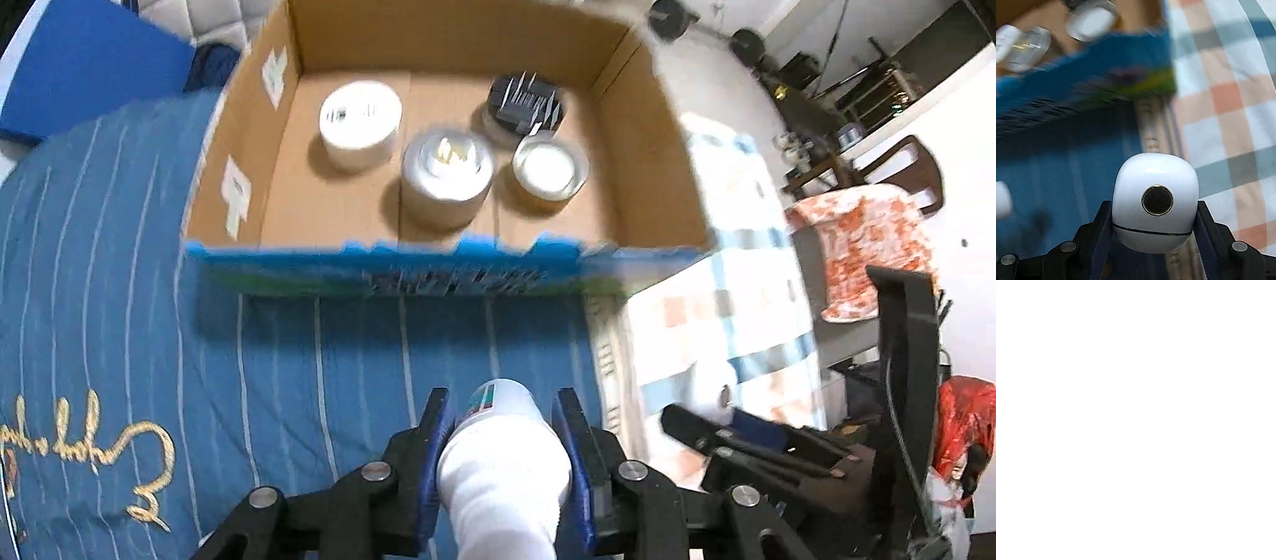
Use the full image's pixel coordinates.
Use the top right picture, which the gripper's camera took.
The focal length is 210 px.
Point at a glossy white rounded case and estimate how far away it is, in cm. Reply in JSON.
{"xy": [1156, 202], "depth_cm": 10.3}
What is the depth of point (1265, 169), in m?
0.160
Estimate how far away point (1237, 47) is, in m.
0.171
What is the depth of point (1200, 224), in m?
0.095
